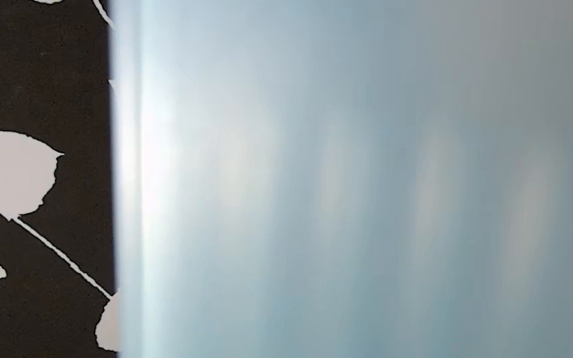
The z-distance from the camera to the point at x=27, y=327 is 50.8 cm.
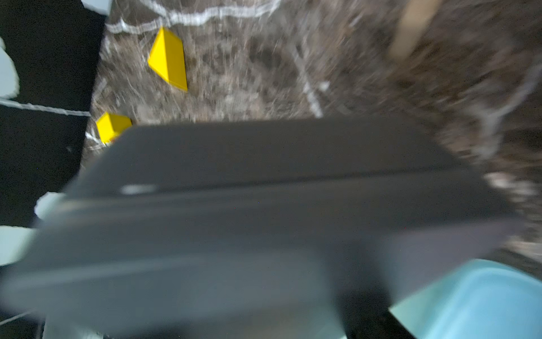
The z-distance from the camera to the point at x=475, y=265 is 13.9 cm.
